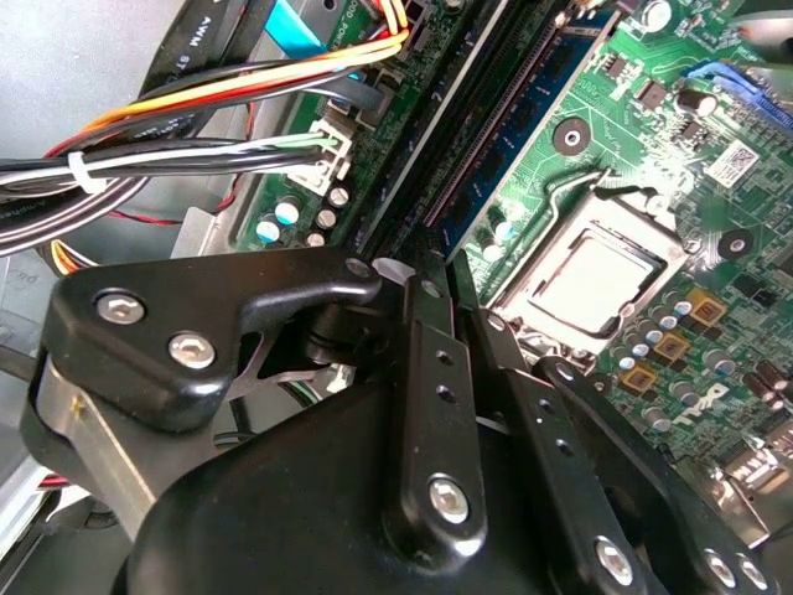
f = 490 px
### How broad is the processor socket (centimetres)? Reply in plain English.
In reality, the processor socket is 5.5 cm wide.

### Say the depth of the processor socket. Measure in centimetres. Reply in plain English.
The distance from the camera to the processor socket comes out to 17.2 cm.

